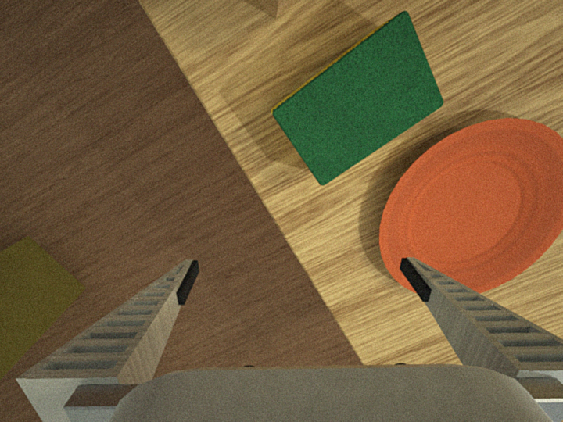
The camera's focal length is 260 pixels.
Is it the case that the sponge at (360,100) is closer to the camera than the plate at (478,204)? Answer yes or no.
yes

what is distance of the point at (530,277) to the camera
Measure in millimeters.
298 mm from the camera.

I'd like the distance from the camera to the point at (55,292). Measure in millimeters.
It's about 1053 mm away.

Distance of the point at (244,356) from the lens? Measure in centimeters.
142.1 cm, roughly.

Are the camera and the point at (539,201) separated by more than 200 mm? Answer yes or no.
yes

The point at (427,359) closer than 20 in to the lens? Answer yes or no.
yes

